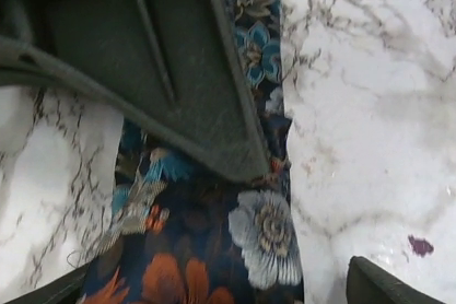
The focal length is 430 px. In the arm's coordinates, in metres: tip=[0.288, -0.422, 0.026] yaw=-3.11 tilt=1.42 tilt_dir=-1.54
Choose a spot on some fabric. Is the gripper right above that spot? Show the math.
Fabric: pixel (194, 289)
Where the gripper would land: (230, 269)
Gap right in the image ≈ -0.005 m
Gap up in the image ≈ -0.026 m
Image right, in the arm's axes = (cos(yaw), sin(yaw)) = (cos(-3.11), sin(-3.11)) = (-1.000, -0.032)
Image up, in the arm's axes = (-sin(yaw), cos(yaw)) = (0.032, -1.000)
Move = gap right · image right + gap up · image up = -0.005 · (-1.000, -0.032) + (-0.026) · (0.032, -1.000) = (0.004, 0.026) m
Target = tip + move = (0.288, -0.422) + (0.004, 0.026) = (0.292, -0.396) m
Distance to move = √(0.004² + 0.026²) = 0.026 m
Lined up (within 0.02 m)? 0.026 ≥ 0.02, so no
